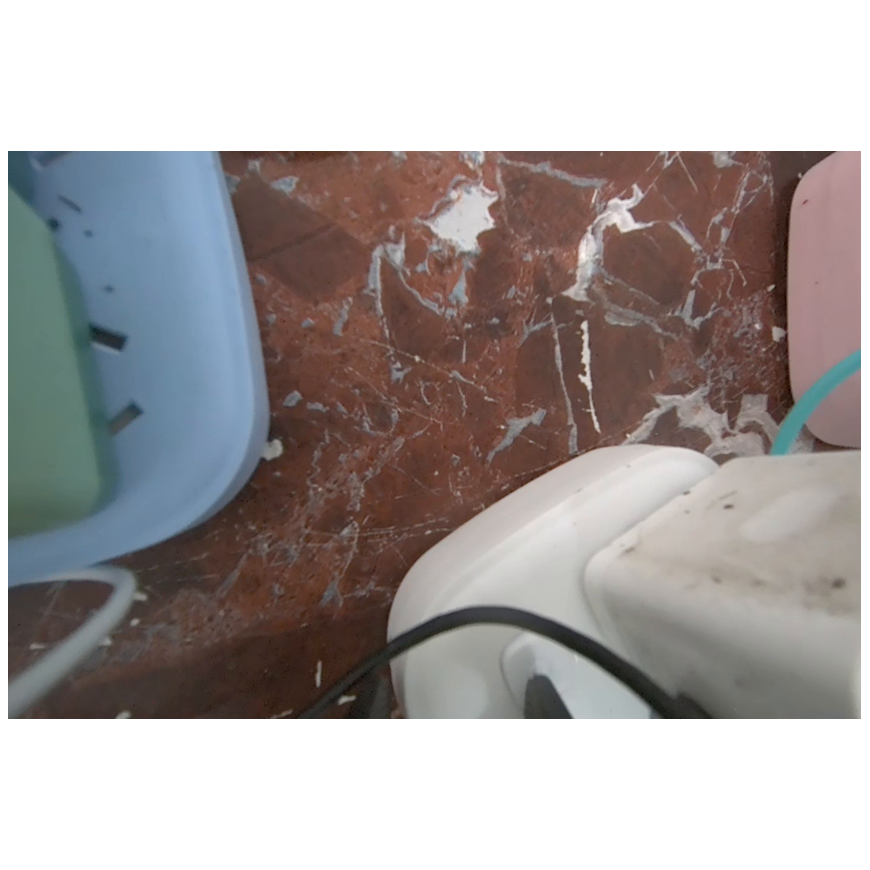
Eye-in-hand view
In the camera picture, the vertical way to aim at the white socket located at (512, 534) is up.
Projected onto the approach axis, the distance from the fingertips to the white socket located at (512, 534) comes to 18 millimeters.
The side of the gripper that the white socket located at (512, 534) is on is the right.
